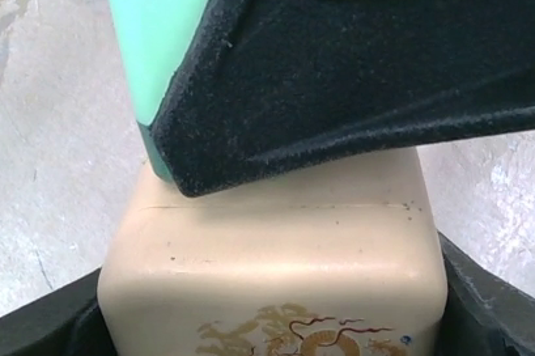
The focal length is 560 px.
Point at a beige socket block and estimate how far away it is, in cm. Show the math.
Position in the image: (275, 278)
Endpoints: (106, 319), (444, 295)
Apparent size = sqrt((444 - 106)^2 + (319 - 295)^2) = 339 px
True size: about 5.1 cm
Depth = focal length * true size / apparent size = 560 * 5.1 / 339 = 8.4 cm
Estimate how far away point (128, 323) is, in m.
0.085
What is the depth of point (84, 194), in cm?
30.2
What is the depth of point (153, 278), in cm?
8.2
